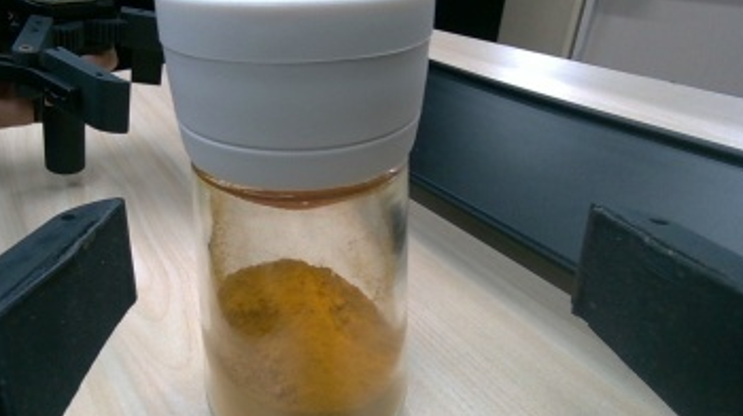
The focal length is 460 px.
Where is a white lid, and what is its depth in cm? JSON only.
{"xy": [294, 39], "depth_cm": 8.5}
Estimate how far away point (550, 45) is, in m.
1.646
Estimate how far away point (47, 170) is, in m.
0.347
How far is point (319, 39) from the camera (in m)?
0.085
